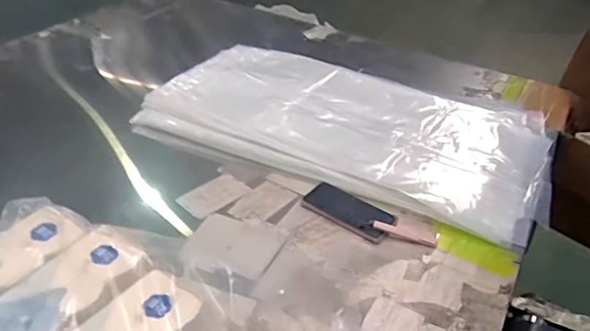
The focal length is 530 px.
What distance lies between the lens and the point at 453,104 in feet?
4.200

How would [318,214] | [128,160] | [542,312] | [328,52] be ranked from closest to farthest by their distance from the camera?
[542,312] < [318,214] < [128,160] < [328,52]

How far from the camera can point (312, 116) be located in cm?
120.3

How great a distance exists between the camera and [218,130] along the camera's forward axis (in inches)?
43.96

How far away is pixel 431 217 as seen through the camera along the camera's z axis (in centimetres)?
94.3

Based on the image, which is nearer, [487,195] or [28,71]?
[487,195]

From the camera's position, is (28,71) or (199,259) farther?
(28,71)

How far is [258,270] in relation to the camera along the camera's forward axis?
841 mm

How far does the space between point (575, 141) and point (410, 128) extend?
15.50 inches

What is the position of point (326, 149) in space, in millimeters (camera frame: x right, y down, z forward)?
(65, -34, 1091)

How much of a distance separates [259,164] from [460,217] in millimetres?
395

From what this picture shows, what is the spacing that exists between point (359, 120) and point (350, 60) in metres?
0.443

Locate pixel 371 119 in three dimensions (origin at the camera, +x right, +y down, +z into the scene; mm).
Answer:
(174, -104, 1221)

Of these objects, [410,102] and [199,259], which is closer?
[199,259]

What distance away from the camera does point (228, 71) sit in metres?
1.300

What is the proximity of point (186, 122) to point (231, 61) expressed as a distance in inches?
11.46

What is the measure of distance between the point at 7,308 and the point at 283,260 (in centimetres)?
40.4

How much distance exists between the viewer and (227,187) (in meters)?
1.016

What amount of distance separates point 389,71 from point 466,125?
0.371 meters

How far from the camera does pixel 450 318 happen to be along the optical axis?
0.788 m

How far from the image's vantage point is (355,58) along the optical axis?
1.600 meters

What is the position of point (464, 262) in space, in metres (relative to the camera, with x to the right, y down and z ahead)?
(0.274, 0.157, 0.866)

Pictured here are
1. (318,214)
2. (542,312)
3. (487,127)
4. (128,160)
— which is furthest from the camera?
(487,127)
